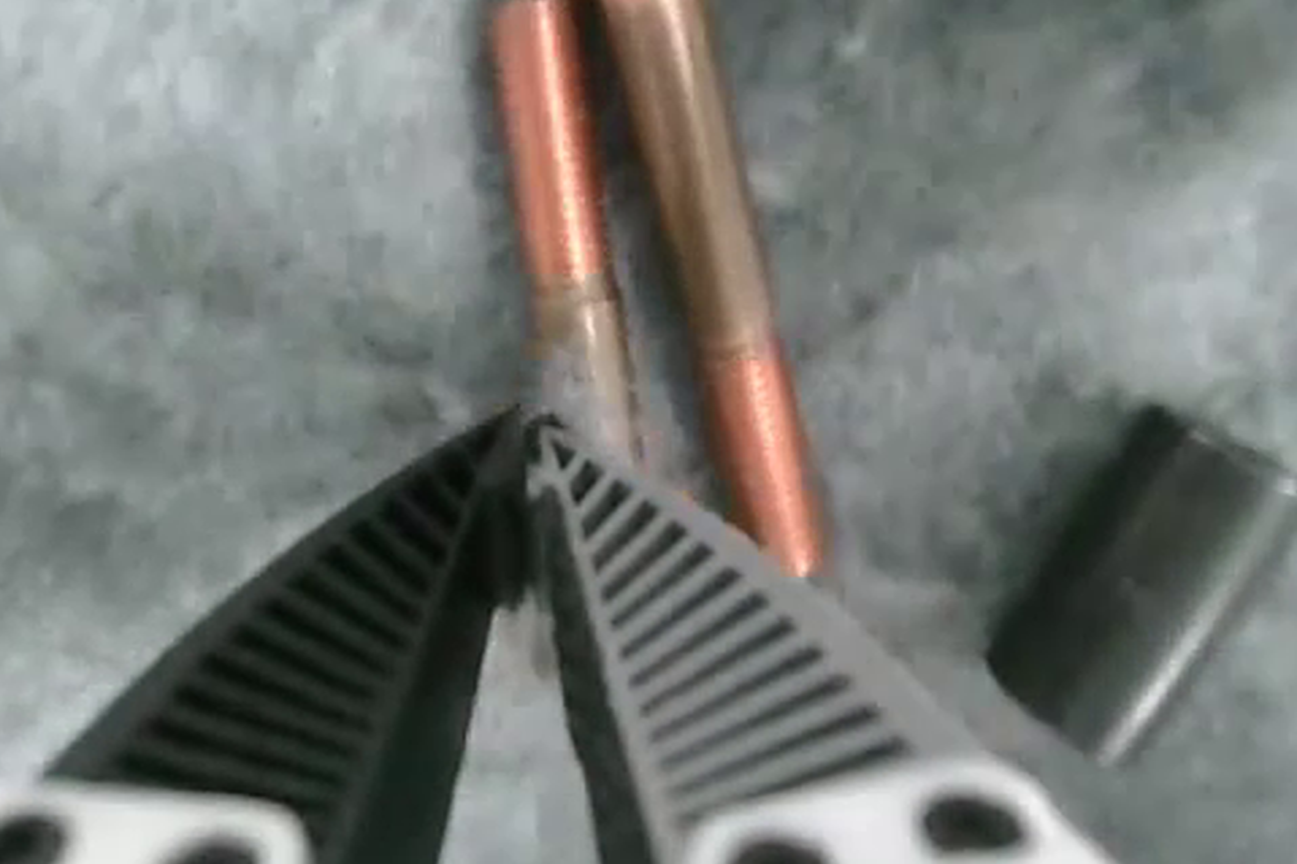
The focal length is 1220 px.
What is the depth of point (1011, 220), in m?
0.125
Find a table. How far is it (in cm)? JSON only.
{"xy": [20, 166], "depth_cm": 12.2}
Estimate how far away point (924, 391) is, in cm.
12.9
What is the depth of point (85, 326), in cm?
12.5
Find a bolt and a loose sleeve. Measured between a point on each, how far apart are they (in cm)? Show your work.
Bolt: at (548, 150), depth ≈ 11.9 cm
Loose sleeve: at (1149, 570), depth ≈ 12.4 cm
Offset in the image plane ≈ 7.4 cm
Depth offset = 12.4 - 11.9 = 0.5 cm
Total distance = √(offset in the image plane² + depth offset²) = √(7.4² + 0.5²) = 7.4 cm
